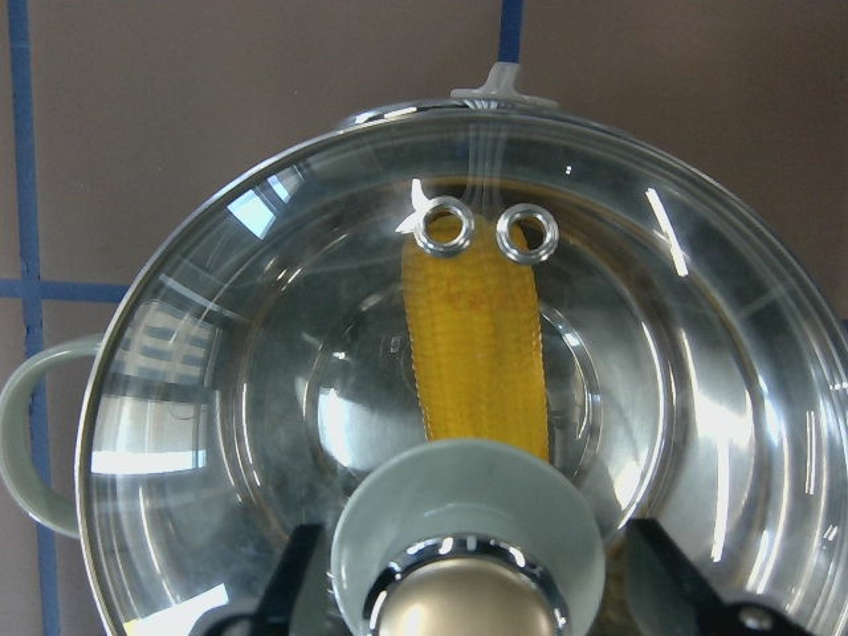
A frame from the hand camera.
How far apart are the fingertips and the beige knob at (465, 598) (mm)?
Around 32 mm.

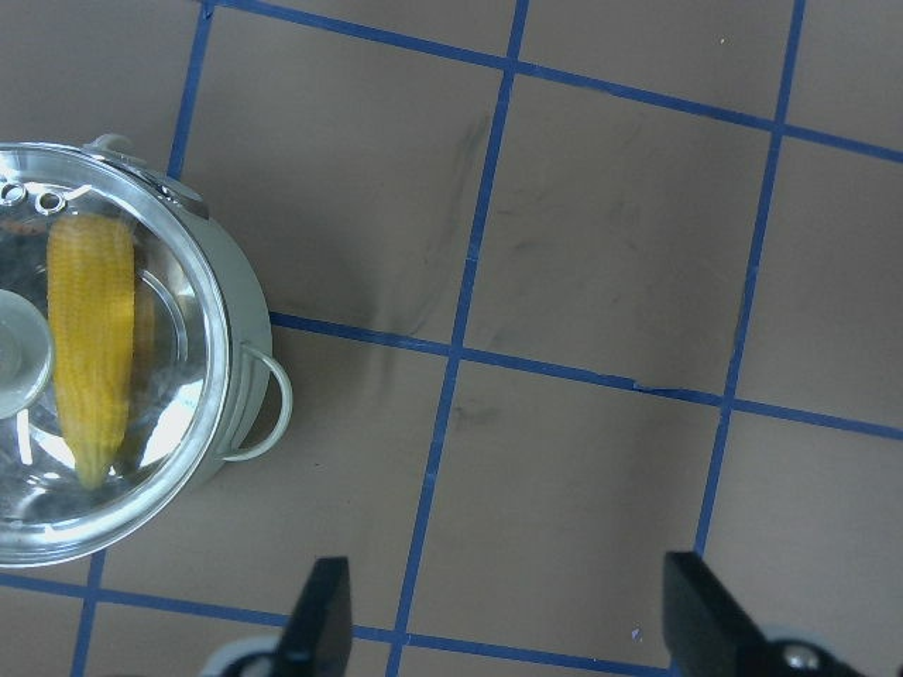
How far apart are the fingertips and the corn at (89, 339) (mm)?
Around 361 mm.

